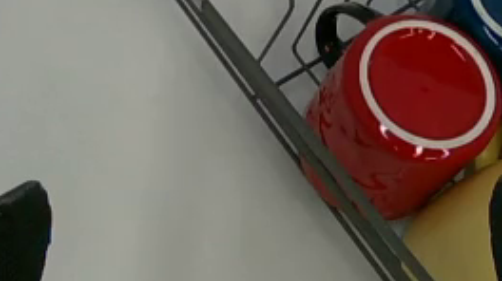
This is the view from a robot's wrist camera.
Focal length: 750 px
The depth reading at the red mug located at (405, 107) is 35.1cm.
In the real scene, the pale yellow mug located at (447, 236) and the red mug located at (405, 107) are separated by 6.8cm, point to point.
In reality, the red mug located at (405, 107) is 8.8cm wide.
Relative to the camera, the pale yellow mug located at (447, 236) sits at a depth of 36.2cm.
